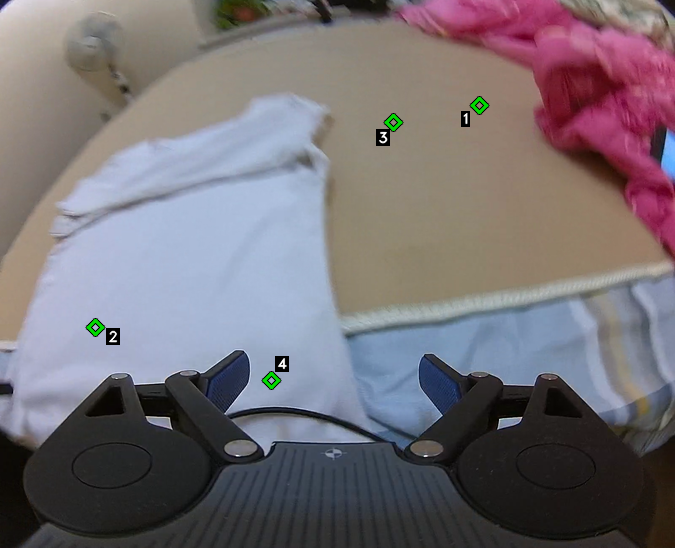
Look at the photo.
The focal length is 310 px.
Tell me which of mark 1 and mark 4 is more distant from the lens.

mark 1

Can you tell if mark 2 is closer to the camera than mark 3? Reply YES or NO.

YES

